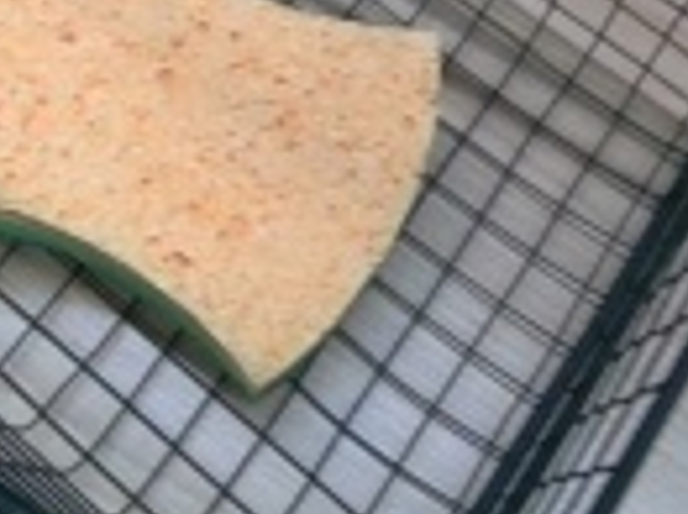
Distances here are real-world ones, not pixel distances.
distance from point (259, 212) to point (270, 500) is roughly 2.2 inches
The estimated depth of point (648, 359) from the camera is 9.2 inches.
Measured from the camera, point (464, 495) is 8.9 inches away.
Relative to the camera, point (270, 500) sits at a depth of 8.9 inches.
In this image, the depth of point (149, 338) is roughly 9.2 inches.
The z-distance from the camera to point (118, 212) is 8.3 inches.
